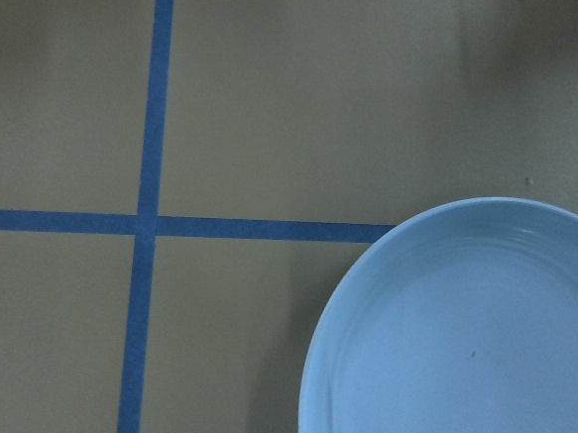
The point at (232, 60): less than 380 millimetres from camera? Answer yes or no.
Yes
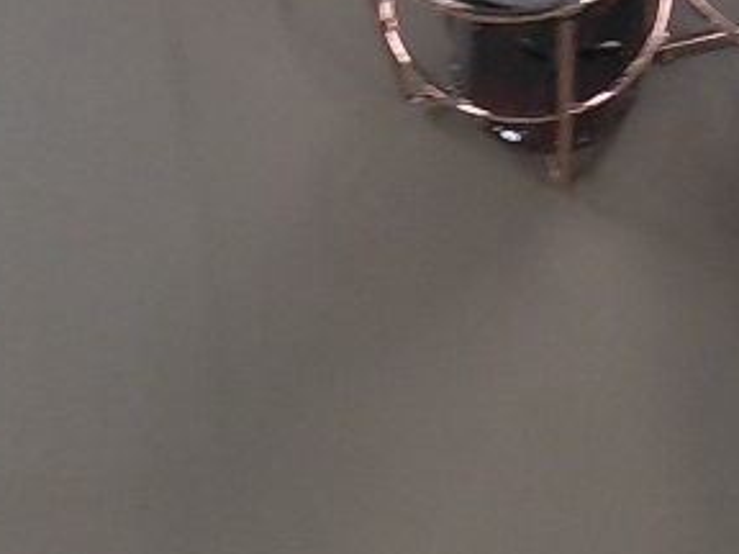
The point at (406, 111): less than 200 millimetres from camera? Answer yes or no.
No
